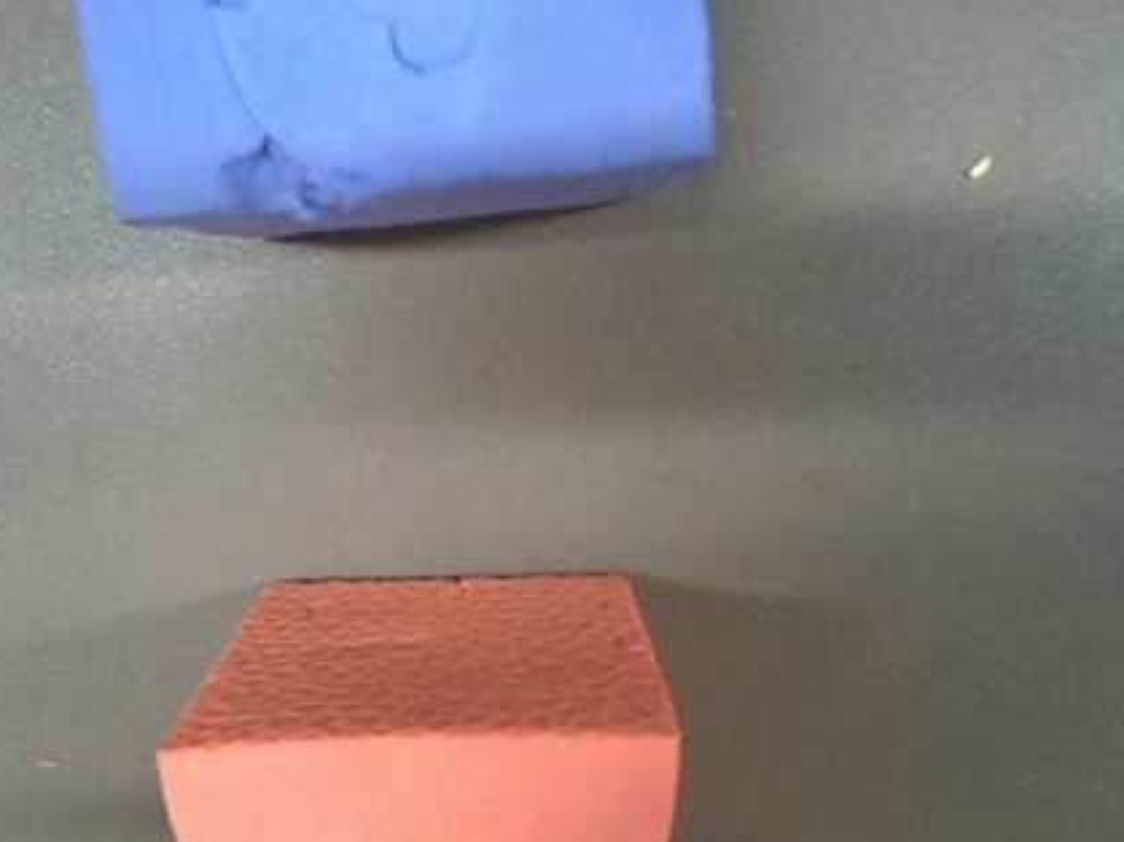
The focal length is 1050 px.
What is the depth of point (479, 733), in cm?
11.5
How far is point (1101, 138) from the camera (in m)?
0.157
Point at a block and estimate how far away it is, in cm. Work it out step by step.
Pixel: (329, 47)
Edges: (84, 51), (708, 51)
Span in pixels = 708 - 84 = 624 px
Physical span: about 6.0 cm
Distance from the camera = focal length * physical span / span in pixels = 1050 * 6.0 / 624 = 10.1 cm
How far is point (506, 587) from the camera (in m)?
0.169
